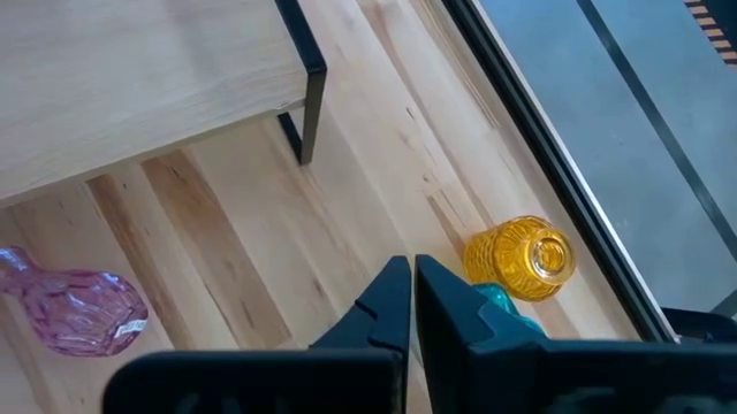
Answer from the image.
point [711, 106] distance to camera	1698 millimeters.
point [104, 294] observed depth	266 millimeters.
deeper of point [364, 30] and point [104, 28]	Point [364, 30].
depth diff point [682, 85] - point [97, 36]	1480 millimeters.
depth reading for point [682, 128]	1640 millimeters.
Distance (point [711, 106], point [364, 30])	2041 millimeters.
